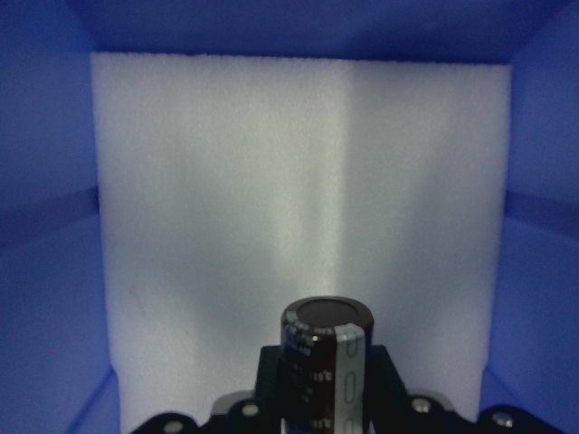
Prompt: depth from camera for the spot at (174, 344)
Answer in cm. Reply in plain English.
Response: The distance between the lens and the spot at (174, 344) is 20.3 centimetres.

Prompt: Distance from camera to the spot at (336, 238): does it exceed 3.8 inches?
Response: yes

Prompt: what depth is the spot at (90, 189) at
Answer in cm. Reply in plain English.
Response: In this image, the depth of the spot at (90, 189) is roughly 17.9 centimetres.

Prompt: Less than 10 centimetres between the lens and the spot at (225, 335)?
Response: no

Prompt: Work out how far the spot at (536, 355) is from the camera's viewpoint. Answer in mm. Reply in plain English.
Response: The spot at (536, 355) is at a depth of 176 millimetres.

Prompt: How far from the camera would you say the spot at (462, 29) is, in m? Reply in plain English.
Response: The spot at (462, 29) sits 0.164 metres from the camera.

